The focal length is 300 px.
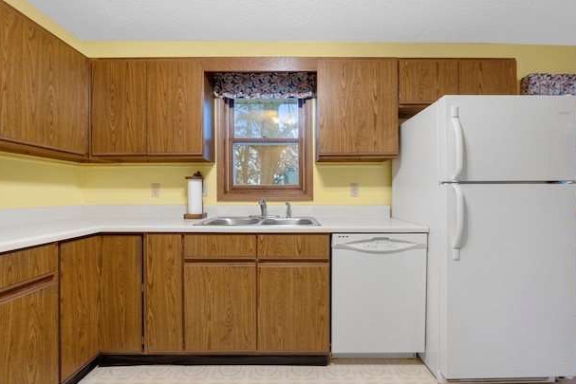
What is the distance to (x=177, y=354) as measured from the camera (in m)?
1.88

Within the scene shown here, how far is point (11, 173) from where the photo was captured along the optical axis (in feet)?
6.30

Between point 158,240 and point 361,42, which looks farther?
point 361,42

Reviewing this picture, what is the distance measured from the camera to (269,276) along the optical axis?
1872mm

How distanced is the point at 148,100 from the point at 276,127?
39.6 inches

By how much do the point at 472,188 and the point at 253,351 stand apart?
1612mm

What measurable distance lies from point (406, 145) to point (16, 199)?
262 cm

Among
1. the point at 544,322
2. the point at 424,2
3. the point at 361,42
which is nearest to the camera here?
the point at 544,322

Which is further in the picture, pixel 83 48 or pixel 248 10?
pixel 83 48

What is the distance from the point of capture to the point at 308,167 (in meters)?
2.52

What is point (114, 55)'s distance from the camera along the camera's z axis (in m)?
2.47

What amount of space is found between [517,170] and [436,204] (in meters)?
0.44

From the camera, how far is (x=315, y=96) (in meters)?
2.46

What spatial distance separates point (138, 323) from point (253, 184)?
51.7 inches

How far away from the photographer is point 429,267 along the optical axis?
6.00 ft

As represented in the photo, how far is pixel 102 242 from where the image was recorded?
74.2 inches

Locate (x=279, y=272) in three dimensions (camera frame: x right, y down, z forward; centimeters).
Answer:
(-5, 51, 187)

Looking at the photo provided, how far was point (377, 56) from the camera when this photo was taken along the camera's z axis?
2.45m

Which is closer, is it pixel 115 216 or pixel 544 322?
pixel 544 322

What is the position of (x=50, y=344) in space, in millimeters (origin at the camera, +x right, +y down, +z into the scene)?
(-1193, 770, 1519)

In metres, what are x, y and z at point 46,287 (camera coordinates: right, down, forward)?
(-1.19, 0.47, 1.50)

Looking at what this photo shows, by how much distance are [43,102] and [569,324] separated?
3.23m

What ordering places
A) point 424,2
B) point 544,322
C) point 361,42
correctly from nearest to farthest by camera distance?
point 544,322, point 424,2, point 361,42
